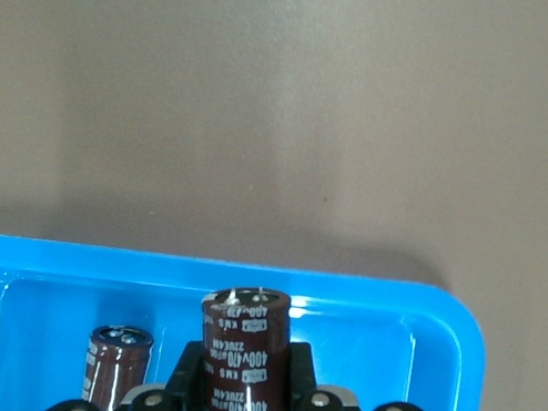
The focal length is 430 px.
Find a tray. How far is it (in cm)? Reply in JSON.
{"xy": [10, 308], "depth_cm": 21.6}
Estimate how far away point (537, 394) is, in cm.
23.7
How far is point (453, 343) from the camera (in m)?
0.20
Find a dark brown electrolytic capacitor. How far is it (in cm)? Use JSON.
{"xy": [246, 322], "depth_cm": 13.1}
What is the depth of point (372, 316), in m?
0.23
